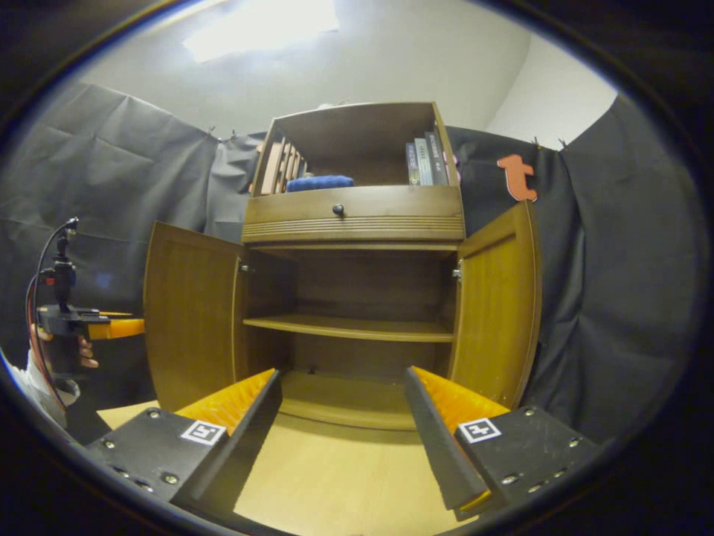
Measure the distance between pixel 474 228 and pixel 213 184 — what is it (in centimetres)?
124.6

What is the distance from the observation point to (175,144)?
0.86m

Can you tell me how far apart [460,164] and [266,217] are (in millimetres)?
976

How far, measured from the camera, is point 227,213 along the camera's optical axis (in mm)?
980

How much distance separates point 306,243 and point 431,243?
0.15 metres

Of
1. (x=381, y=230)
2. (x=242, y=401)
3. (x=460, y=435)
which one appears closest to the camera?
(x=460, y=435)

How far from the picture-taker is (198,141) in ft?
3.22

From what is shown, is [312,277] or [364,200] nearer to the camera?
[364,200]

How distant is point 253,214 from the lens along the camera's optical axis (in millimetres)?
311

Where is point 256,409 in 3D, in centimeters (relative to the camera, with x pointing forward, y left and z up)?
(9.0, 4.8, -7.9)

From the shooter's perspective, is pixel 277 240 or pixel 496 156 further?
pixel 496 156

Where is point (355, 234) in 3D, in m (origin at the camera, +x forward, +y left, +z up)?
(0.283, 0.002, 0.046)

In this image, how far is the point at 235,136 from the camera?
1.05m

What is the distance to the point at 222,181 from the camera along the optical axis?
39.10 inches

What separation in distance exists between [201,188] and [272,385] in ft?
4.00

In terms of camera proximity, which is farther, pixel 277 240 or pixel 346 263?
pixel 346 263

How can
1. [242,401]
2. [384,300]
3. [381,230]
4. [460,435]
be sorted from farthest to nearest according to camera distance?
[384,300] > [381,230] > [242,401] > [460,435]

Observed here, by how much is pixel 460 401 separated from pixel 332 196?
281 millimetres

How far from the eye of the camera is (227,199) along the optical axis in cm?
98.9

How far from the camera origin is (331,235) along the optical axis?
288 mm

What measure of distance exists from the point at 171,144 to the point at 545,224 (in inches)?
74.17

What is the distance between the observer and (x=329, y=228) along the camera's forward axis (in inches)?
11.38

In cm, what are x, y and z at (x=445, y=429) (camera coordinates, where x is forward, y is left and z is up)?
(7.5, -3.9, -7.8)
